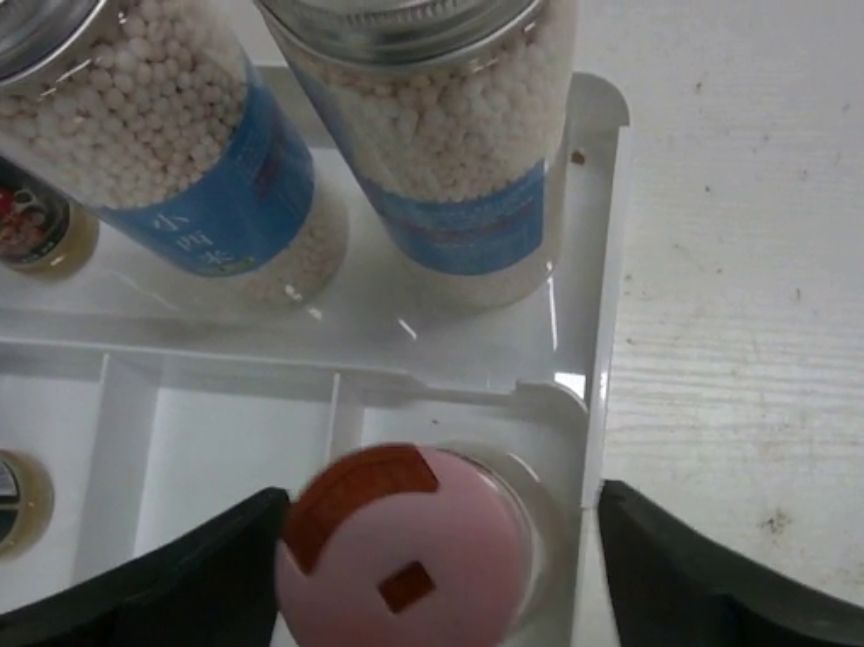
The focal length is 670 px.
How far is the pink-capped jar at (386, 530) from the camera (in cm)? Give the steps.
Physical size ≈ 4.5 cm
Endpoints: (326, 470), (497, 642)
Size in pixels = √((497 − 326)² + (642 − 470)²) = 243 px
Depth = focal length × physical size ÷ size in pixels = 670 × 4.5 ÷ 243 = 12.4 cm
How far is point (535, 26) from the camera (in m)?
0.12
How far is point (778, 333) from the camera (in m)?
0.23
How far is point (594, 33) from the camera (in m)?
0.25
